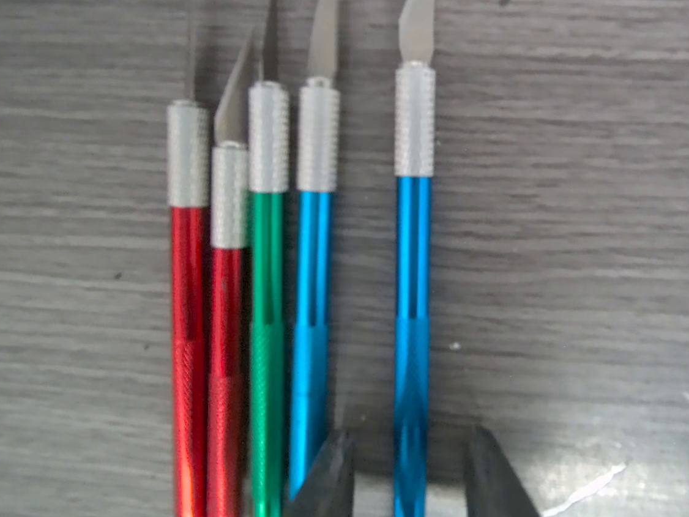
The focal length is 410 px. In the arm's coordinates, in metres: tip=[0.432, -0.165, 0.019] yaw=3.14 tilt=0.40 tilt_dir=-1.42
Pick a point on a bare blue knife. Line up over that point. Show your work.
Bare blue knife: at (412, 254)
Spot straight below the gripper: (404, 458)
Error right in the image ≈ 0.003 m
Error up in the image ≈ 0.045 m
Image right, in the arm's axes = (cos(yaw), sin(yaw)) = (cos(3.14), sin(3.14)) = (-1.000, 0.002)
Image up, in the arm's axes = (-sin(yaw), cos(yaw)) = (-0.002, -1.000)
Move = error right × image right + error up × image up = 0.003 × (-1.000, 0.002) + 0.045 × (-0.002, -1.000) = (-0.003, -0.045) m
New position = tip + move = (0.432, -0.165) + (-0.003, -0.045) = (0.429, -0.210) m
Length of the move = √((-0.003)² + (-0.045)²) = 0.045 m
Lined up before moving (within 0.02 m)? 0.045 ≥ 0.02, so no
